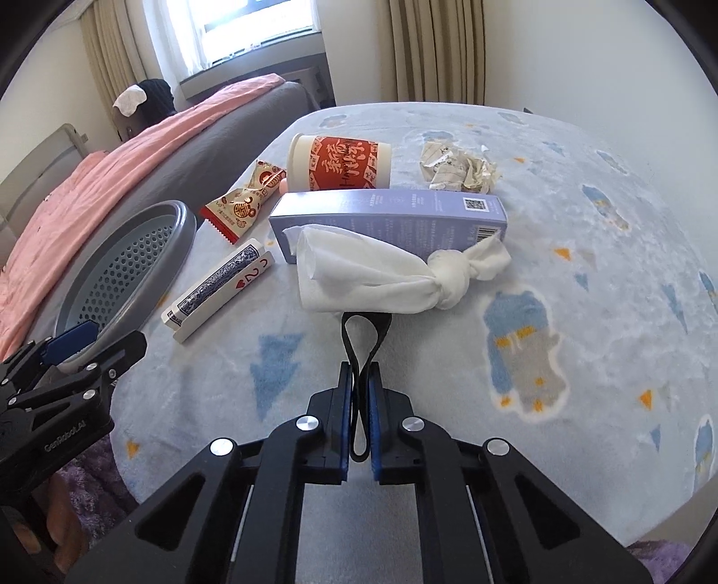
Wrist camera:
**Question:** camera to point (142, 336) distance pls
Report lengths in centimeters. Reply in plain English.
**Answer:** From the lens, point (142, 336) is about 12.9 cm away.

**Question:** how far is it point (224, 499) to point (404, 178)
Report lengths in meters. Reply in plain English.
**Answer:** Between point (224, 499) and point (404, 178), the distance is 0.284 m.

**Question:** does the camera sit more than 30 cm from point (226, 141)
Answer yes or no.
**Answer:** Yes

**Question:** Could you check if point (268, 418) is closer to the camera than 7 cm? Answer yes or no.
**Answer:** No

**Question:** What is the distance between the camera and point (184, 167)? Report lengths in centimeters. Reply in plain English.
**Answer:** The distance between the lens and point (184, 167) is 44.6 cm.

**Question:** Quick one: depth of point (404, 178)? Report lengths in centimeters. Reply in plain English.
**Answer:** From the lens, point (404, 178) is about 25.9 cm away.

